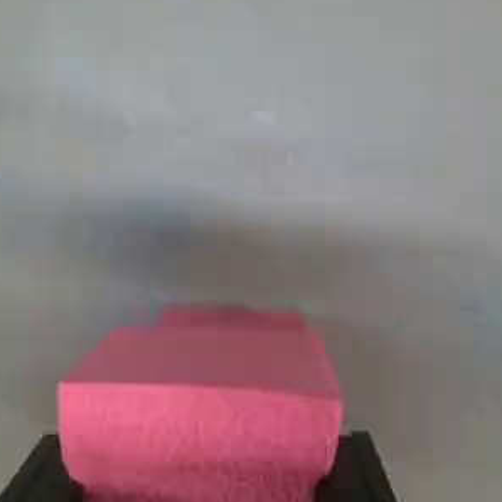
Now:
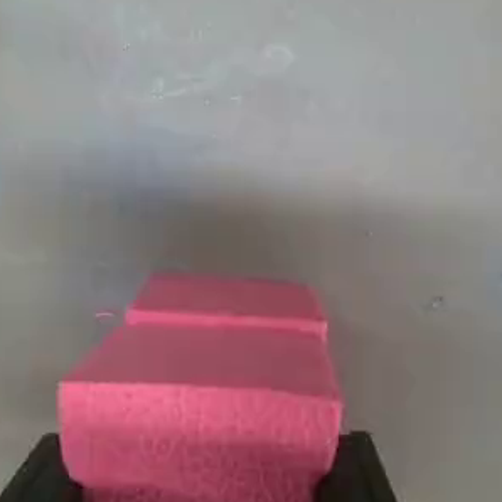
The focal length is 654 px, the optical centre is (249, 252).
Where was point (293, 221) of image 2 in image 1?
[279, 253]
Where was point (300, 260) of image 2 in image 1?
[286, 285]
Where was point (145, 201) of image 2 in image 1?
[153, 242]
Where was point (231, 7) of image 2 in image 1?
[218, 79]
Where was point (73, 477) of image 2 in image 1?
on the gripper
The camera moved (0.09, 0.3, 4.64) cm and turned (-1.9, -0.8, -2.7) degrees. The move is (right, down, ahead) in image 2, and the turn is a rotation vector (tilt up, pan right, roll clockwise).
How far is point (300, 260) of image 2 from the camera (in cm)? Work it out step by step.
Same point in image 1: (286, 285)
Lens distortion: small
Corrected for the turn = (286, 285) rotated by (1.9, 0.8, 2.7) degrees = (294, 265)
Shift in x = 294 - 300 = -6 px, too small to triangulate
Depth ≈ 25.0 cm
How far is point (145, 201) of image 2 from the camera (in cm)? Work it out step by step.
Same point in image 1: (153, 242)
Lens distortion: small
Corrected for the turn = (153, 242) rotated by (1.9, 0.8, 2.7) degrees = (163, 216)
Shift in x = 163 - 145 = 18 px
Pixels from centre = 163 - 249 = -86 px
Depth = (focal length · move right - pixels from centre · move ahead) / shift = (654 · 0.09 - (-86) · 4.64) / 18 = (58.86 - (-399.04)) / 18 = 457.9 / 18 = 25.4 cm
